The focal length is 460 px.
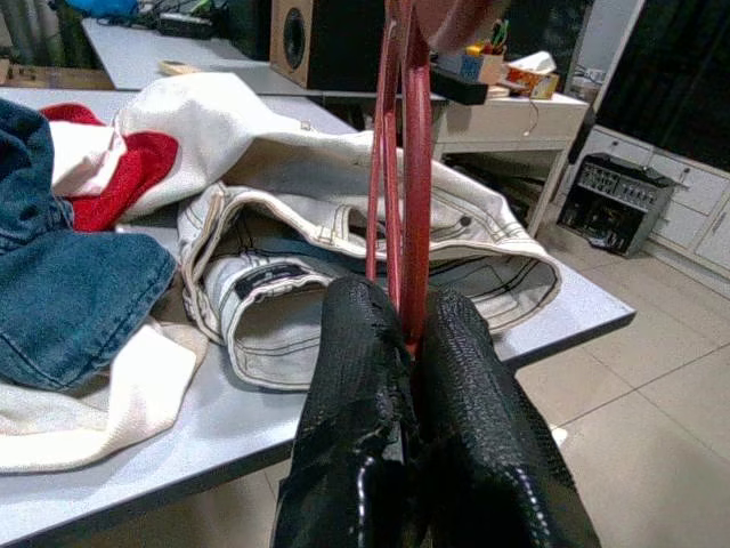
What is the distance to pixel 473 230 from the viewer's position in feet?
1.17

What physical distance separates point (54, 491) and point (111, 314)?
0.08 metres

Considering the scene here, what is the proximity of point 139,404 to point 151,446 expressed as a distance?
2.1cm

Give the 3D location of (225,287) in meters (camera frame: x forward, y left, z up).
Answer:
(0.266, 0.078, -0.012)

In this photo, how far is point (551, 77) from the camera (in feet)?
3.94

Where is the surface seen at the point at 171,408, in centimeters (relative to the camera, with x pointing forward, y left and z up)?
(22.9, 9.3, -7.0)

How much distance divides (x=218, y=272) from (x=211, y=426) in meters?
0.10

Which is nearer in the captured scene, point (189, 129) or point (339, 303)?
point (339, 303)

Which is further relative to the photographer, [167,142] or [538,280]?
[167,142]

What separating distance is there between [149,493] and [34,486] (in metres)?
0.04

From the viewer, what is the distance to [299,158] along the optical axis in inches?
13.04

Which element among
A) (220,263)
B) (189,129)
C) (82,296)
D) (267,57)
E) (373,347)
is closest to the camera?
(373,347)

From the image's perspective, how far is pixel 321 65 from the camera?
88.8 centimetres

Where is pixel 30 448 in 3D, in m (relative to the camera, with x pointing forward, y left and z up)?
(0.197, 0.139, -0.077)

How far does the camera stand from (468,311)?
8.0cm

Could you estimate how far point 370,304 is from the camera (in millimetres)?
77

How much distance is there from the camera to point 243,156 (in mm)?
330

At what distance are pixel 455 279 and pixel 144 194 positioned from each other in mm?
247

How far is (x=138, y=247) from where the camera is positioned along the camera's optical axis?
25.8 cm

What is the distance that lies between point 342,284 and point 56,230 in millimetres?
255

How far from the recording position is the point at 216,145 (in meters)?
0.34

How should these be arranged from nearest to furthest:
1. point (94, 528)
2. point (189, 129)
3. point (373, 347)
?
point (373, 347)
point (94, 528)
point (189, 129)

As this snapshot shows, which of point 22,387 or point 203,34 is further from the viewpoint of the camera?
point 203,34
